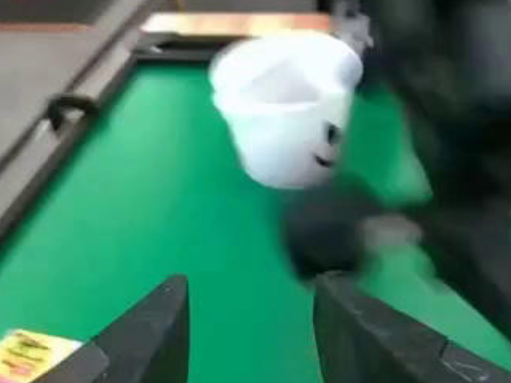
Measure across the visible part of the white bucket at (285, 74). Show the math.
True size ≈ 12.0 cm
Opposite edges: (227, 121), (350, 100)
Size in pixels = √((350 − 227)² + (121 − 100)²) = 125 px
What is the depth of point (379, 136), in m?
0.598
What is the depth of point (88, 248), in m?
0.543
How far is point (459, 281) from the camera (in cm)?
20.5
